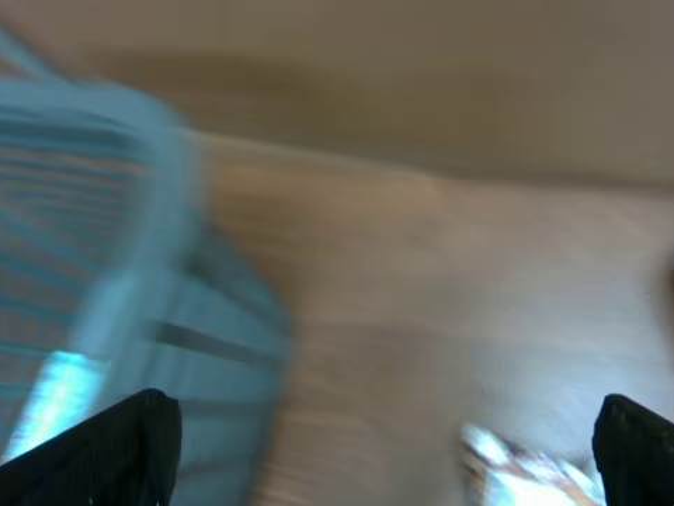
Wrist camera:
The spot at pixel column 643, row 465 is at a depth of 7.3 cm.
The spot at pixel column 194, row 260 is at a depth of 25.8 cm.
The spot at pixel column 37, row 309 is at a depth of 44.3 cm.
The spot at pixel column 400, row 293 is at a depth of 45.1 cm.
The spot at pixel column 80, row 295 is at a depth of 47.8 cm.
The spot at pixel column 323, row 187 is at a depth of 51.5 cm.
